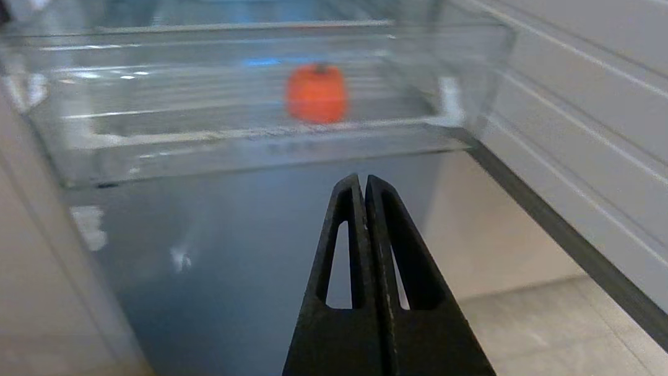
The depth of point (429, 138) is 20 in.
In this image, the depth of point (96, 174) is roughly 15 in.
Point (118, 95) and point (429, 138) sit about 14 in from each other.
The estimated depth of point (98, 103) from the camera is 14 in.
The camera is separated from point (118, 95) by 14 in.
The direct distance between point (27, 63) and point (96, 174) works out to 4 in.
